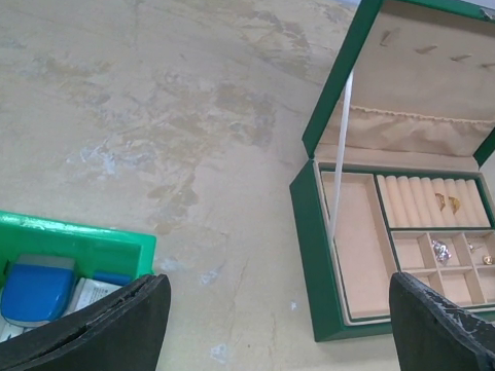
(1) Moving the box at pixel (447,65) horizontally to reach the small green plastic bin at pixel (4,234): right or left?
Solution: left
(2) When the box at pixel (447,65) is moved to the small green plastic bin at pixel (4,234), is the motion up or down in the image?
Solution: down
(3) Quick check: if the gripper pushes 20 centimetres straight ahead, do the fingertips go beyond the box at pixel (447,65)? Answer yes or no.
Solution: no
